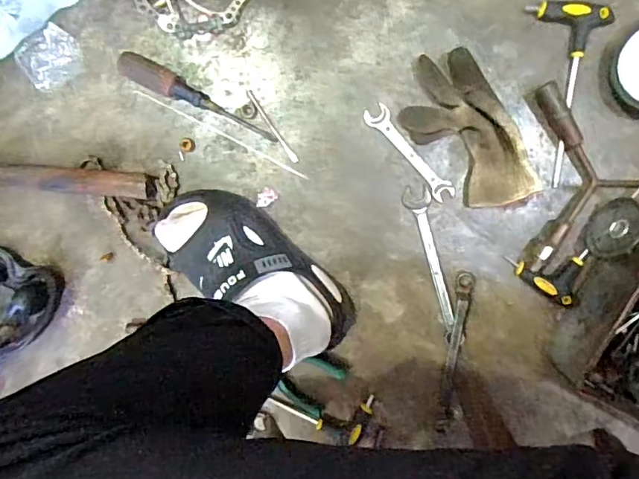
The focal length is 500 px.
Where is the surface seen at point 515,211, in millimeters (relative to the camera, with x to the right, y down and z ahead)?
(246, -35, 627)

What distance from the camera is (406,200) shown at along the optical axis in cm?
63.1

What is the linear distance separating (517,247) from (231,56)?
1.420ft

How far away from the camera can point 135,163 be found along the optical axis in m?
0.670

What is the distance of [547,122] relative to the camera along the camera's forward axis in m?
0.604

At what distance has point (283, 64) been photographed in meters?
0.624

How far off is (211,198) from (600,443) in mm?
590

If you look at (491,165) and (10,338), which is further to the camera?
(10,338)

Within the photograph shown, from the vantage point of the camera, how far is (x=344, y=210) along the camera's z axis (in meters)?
0.645

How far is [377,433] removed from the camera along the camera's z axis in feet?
2.202

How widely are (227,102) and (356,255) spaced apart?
0.256 m

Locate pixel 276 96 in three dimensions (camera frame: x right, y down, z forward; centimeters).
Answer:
(-5.4, -18.1, 63.1)

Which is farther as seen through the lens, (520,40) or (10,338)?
(10,338)

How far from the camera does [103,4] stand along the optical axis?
630mm

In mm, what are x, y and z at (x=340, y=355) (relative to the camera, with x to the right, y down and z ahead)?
(28, 155, 666)

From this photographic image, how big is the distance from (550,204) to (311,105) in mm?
323

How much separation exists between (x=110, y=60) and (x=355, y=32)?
1.033 ft

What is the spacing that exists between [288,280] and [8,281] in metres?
0.396

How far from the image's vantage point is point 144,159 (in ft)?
2.183

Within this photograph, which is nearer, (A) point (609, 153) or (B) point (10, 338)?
(A) point (609, 153)

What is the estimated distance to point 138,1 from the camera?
0.603m
